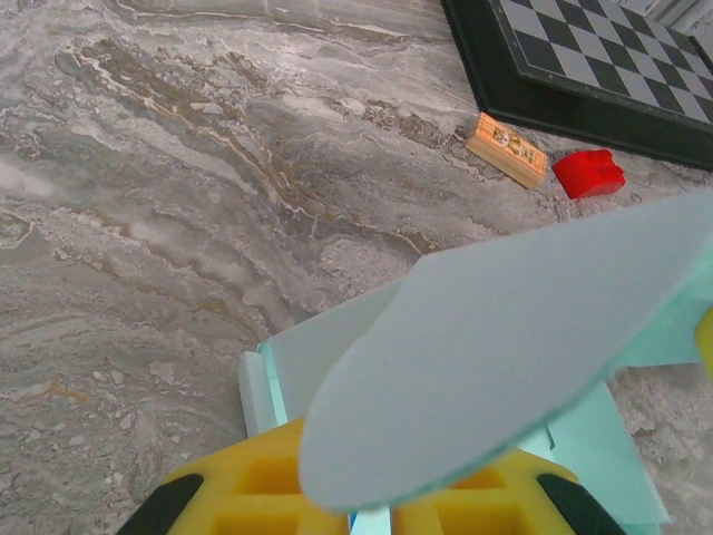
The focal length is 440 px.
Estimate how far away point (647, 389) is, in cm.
27.7
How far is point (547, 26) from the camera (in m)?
0.37
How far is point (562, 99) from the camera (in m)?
0.34
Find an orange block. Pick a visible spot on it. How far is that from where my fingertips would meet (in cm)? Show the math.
Where the fingertips would meet: pixel (368, 432), depth ≈ 9.3 cm
Orange block: pixel (508, 147), depth ≈ 30.8 cm
Forward = object depth − fingertip depth = 30.8 − 9.3 = 21.5 cm
Right of the fingertips ≈ 10.2 cm
Down from the fingertips ≈ -12.0 cm
Straight-line distance = √(forward² + right² + down²) = √(21.5² + 10.2² + (-12.0)²) = 26.7 cm
